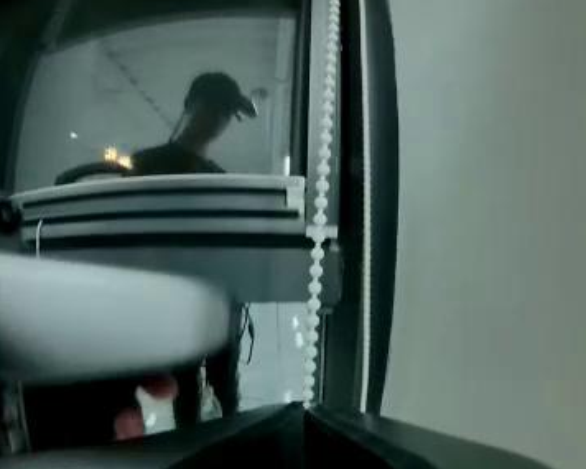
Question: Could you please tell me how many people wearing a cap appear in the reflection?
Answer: One person wearing a cap appears in the reflection.

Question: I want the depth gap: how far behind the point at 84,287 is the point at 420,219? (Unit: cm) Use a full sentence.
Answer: From the camera, the point at 420,219 is more distant than the point at 84,287 by 14.1 centimeters.

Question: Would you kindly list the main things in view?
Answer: In view are a white bead chain, a dark-framed reflective pane, horizontal rails, a blurry white object, a pale wall and a reflected figure.

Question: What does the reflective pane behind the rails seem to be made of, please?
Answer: The reflective pane seems to be made of glass.

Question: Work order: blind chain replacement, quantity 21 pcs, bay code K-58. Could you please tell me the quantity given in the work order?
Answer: 21 pcs

